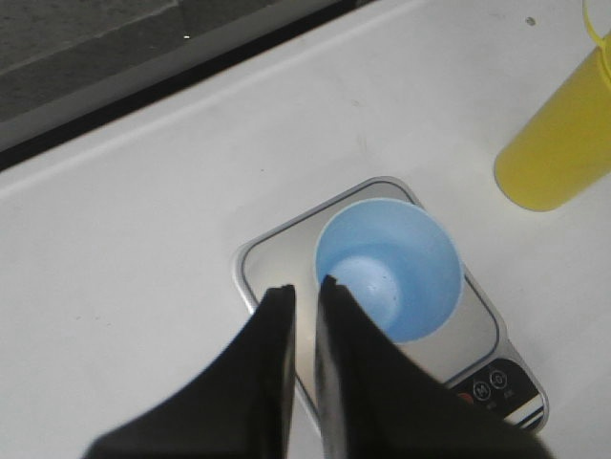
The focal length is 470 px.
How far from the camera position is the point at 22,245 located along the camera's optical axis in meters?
0.348

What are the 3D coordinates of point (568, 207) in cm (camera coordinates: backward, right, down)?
(-38.2, 21.2, 0.0)

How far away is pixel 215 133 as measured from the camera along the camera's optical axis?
0.391m

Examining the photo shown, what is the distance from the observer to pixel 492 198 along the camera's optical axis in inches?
15.06

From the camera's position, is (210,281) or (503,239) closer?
(210,281)

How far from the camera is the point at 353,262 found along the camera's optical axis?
0.297 metres

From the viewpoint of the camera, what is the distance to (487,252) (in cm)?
36.5

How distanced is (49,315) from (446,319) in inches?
10.61

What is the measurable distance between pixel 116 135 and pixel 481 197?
0.990 feet

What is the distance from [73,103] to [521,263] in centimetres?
36.5

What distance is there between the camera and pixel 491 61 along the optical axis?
1.428 ft

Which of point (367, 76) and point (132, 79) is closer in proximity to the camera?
point (132, 79)

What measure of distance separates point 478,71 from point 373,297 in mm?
255

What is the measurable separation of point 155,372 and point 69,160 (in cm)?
18.0

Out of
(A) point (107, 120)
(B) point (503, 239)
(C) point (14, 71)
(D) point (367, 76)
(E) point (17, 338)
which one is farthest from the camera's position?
(D) point (367, 76)

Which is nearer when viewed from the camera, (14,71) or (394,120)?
(14,71)

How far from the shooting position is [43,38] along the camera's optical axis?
297 millimetres

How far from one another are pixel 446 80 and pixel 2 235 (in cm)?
38.3

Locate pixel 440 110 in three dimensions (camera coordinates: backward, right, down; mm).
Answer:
(-412, 118, -86)

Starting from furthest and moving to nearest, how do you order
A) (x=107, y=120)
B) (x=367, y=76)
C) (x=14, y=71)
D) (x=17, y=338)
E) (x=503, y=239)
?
(x=367, y=76)
(x=107, y=120)
(x=503, y=239)
(x=17, y=338)
(x=14, y=71)

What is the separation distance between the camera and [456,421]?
0.201ft

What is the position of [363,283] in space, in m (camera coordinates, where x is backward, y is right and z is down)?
(-0.295, 0.036, 0.047)

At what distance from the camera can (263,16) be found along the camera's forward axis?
1.295 feet
